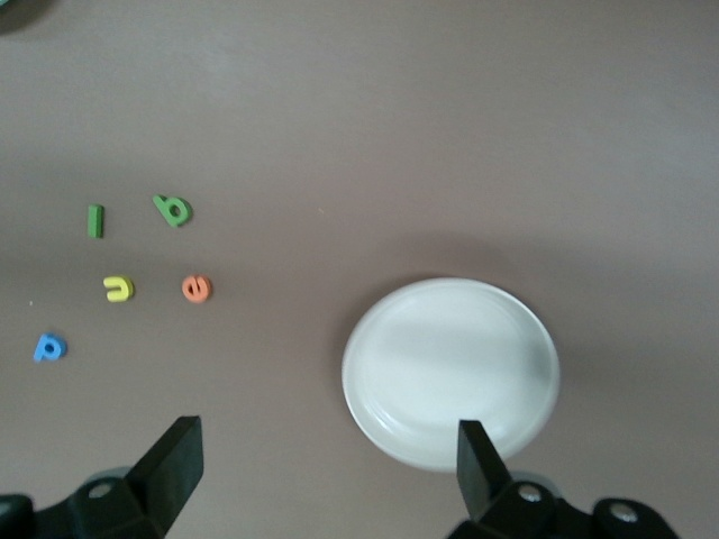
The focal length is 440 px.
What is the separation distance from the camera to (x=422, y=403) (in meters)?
0.44

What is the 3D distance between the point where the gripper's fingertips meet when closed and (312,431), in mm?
319

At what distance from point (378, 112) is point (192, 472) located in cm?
31.1

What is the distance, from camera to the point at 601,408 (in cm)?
42.3

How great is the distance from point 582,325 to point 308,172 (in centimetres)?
28.9

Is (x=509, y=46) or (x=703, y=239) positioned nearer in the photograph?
(x=509, y=46)

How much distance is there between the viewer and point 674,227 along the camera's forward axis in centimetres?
37.3

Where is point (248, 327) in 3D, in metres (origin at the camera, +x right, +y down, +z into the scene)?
(-0.113, 0.056, 0.433)

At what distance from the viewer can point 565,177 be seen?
0.37 m

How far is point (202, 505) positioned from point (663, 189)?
0.57 metres

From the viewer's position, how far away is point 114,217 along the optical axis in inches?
16.26

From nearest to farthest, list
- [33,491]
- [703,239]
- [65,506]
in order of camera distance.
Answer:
[65,506] → [703,239] → [33,491]

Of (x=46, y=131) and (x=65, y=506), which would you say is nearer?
(x=65, y=506)

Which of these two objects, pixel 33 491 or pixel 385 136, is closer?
pixel 385 136

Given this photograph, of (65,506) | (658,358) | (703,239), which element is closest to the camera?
(65,506)

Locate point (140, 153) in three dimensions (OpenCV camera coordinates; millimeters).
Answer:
(-202, -108, 394)

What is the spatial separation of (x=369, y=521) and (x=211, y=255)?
340 millimetres

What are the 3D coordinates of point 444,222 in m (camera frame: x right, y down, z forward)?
(0.073, -0.043, 0.390)

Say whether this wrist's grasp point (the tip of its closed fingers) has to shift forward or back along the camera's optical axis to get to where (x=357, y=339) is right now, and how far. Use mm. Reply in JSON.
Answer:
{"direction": "forward", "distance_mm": 242}

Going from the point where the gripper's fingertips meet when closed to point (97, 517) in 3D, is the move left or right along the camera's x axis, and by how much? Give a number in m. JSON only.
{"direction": "left", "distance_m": 0.049}

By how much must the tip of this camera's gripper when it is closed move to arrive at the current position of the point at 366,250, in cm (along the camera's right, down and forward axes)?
(1.5, -7.9, 23.9)

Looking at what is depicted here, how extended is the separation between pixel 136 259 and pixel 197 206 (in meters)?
0.09

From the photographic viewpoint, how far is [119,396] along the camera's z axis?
0.47m

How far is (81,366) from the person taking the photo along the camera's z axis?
18.17 inches

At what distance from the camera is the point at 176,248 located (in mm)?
417

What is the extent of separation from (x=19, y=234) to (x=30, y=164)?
72mm

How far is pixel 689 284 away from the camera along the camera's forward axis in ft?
1.26
